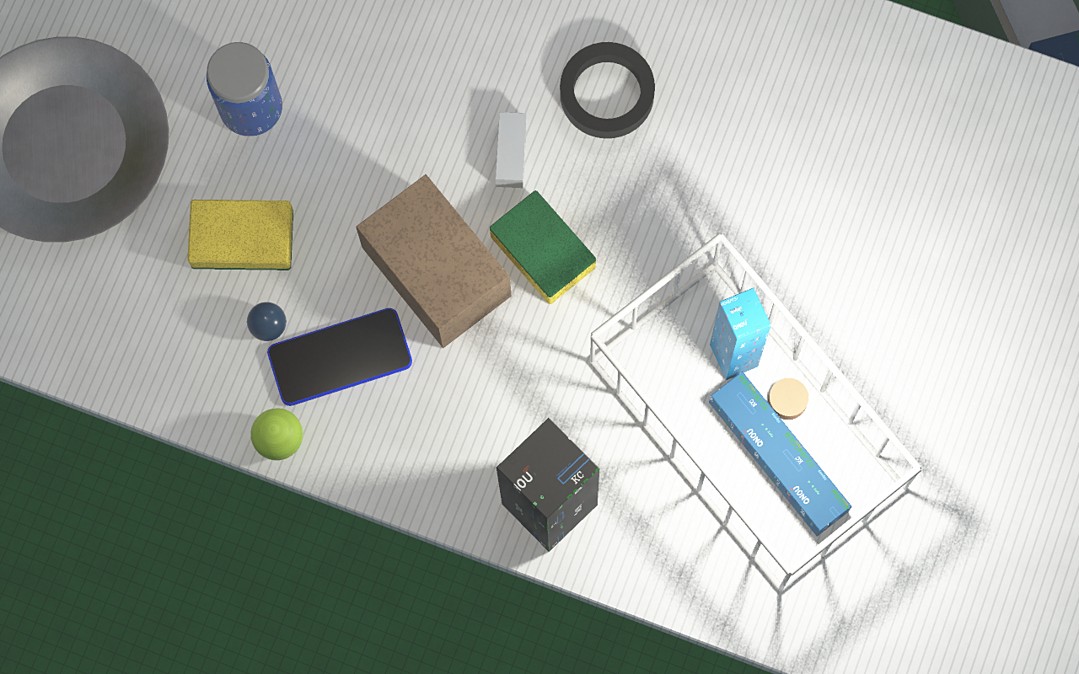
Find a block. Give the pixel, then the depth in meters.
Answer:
[511, 150], 2.751 meters

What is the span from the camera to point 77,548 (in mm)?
3333

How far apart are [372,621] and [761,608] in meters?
0.804

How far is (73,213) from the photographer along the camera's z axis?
9.056ft

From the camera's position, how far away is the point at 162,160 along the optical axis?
2.760m

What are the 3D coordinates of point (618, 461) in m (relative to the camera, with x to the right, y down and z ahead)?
(0.086, 0.136, 2.694)

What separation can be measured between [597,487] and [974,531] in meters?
0.427

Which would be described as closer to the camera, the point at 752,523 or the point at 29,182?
the point at 752,523

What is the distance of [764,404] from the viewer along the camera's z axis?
2.670m

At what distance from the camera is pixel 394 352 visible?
107.01 inches

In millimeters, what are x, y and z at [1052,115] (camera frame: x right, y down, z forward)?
(579, -250, 2783)

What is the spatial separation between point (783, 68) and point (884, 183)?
176 millimetres

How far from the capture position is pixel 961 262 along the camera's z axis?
9.000 ft

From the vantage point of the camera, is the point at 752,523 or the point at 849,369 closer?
the point at 752,523

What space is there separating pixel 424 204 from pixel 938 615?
710mm

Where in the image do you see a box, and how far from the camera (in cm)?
[739, 333], 253.3 cm

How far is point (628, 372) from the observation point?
2.594 metres

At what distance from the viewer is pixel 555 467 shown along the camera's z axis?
2.477 m
